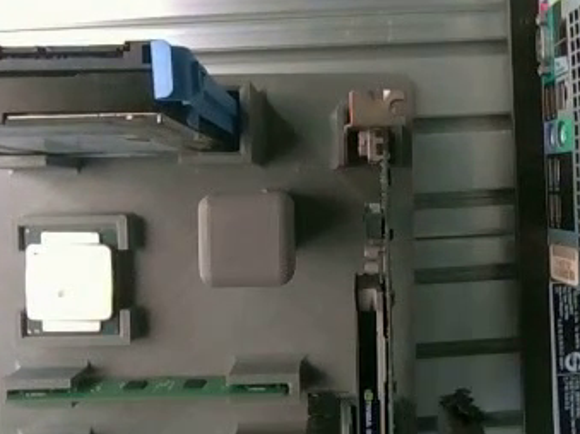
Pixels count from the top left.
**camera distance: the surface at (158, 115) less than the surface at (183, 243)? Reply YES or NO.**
YES

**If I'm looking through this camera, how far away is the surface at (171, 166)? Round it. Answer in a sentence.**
The camera is 14 inches from the surface at (171, 166).

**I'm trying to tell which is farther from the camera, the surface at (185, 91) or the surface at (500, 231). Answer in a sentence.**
The surface at (500, 231) is deeper.

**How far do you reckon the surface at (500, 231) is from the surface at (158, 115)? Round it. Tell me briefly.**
8 inches

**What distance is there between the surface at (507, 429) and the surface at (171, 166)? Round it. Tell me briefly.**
Around 9 inches, point to point.

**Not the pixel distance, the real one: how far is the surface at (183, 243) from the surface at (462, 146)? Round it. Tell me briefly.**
Somewhere around 6 inches.

